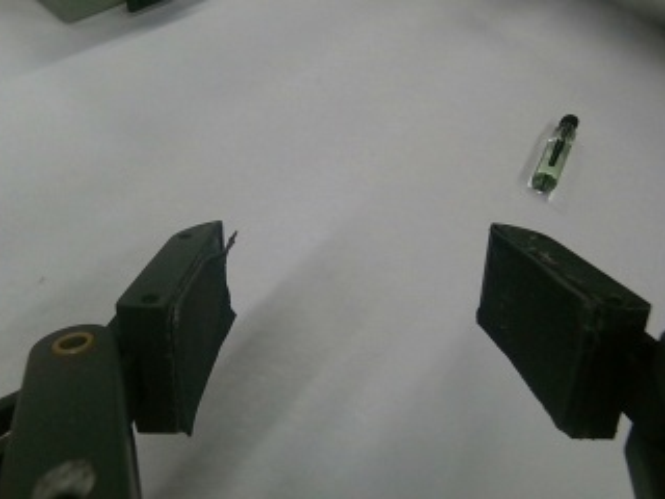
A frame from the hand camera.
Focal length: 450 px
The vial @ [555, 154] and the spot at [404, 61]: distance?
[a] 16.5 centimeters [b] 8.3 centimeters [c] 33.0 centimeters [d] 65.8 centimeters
b
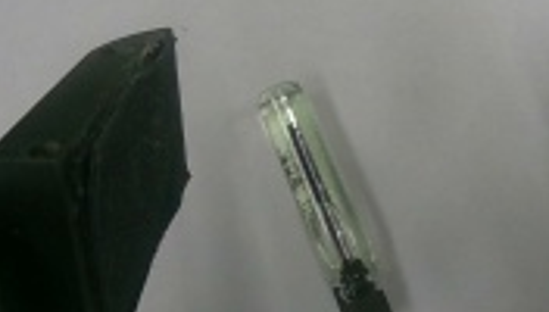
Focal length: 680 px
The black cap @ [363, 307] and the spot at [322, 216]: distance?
1.9 centimeters
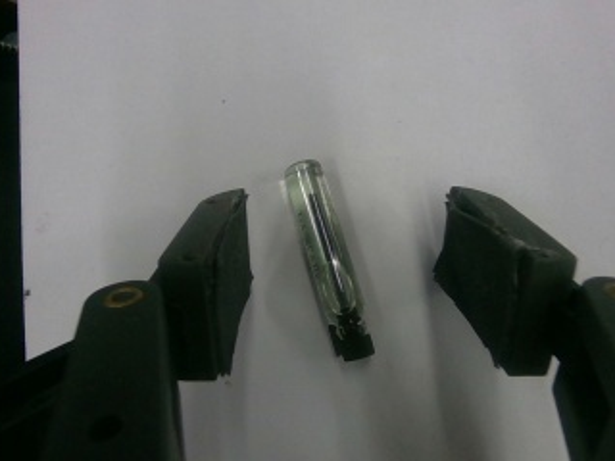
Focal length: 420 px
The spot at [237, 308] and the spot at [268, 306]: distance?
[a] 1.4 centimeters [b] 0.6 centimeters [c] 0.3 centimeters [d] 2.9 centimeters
d
